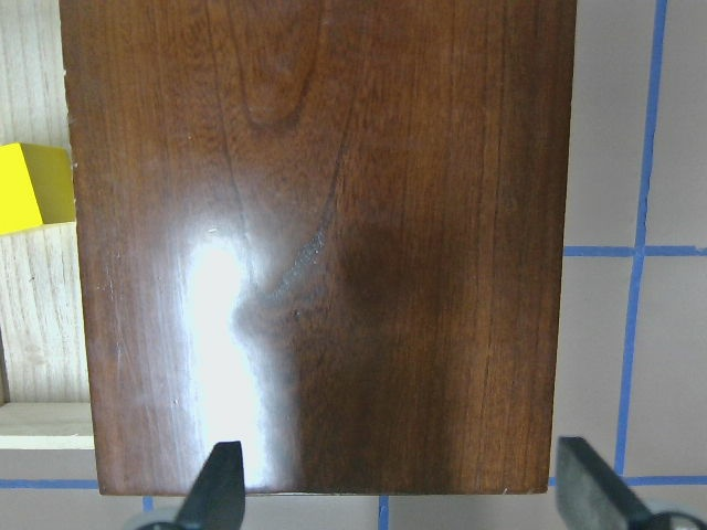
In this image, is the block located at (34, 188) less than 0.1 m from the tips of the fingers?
No.
